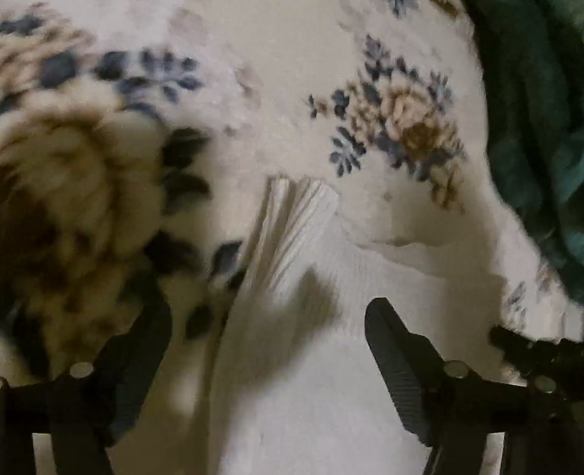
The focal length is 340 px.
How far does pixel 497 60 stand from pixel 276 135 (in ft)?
1.82

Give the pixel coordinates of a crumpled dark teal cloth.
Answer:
[553,125]

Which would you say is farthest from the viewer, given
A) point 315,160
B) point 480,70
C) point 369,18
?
point 480,70

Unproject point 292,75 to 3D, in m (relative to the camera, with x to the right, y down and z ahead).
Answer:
(0.001, -0.115, 0.219)

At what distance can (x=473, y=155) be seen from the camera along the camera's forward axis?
15.39 inches

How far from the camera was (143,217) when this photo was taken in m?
0.15

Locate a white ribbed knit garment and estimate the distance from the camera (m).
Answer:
(297,334), 0.176 m

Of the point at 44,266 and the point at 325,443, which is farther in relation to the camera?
the point at 325,443

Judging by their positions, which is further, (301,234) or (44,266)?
(301,234)

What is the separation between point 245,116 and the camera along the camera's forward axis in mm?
192

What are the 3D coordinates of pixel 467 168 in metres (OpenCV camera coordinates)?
(0.221, -0.082, 0.372)

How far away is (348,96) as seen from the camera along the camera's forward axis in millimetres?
256

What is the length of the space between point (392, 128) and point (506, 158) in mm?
270

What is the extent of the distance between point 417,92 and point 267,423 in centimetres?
34.1

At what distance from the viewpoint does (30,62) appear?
11.1 cm

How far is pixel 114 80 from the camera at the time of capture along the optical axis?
0.14 m

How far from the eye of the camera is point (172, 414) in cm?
13.8

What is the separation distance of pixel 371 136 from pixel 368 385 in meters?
0.19

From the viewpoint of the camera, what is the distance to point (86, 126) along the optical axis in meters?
0.13
